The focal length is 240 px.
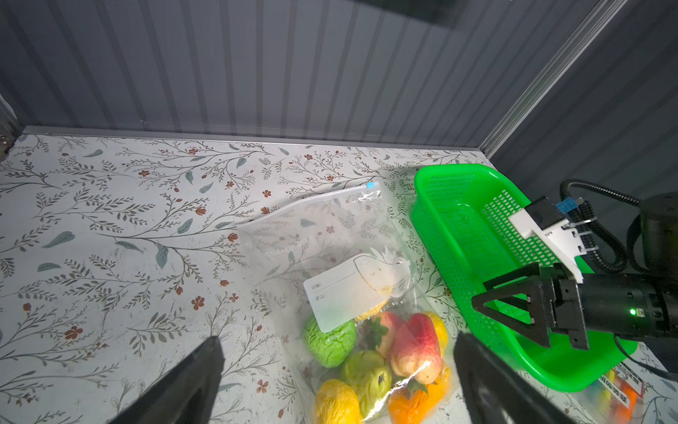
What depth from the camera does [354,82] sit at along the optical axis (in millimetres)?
549

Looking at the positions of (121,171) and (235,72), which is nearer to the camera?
(121,171)

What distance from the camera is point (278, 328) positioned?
0.336m

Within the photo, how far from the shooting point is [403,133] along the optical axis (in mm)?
706

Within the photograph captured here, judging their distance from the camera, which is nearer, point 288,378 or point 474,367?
point 474,367

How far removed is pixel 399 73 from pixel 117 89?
57.5 centimetres

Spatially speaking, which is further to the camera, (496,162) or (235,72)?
(496,162)

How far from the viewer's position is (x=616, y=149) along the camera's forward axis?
1.828 feet

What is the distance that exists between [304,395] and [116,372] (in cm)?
21.6

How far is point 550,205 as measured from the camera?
0.270m

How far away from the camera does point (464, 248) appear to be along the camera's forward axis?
0.517 metres

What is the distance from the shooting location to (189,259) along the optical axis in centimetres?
36.0

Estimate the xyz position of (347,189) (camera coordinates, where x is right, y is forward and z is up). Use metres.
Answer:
(0.018, 0.522, 0.045)

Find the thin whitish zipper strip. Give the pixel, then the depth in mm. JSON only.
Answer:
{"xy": [304, 201], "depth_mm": 479}

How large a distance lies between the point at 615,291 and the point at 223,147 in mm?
628

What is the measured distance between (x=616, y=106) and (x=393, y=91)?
51.3 cm

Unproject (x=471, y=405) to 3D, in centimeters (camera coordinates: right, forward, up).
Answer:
(4.7, 8.4, -6.4)

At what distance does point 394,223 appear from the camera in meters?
0.510
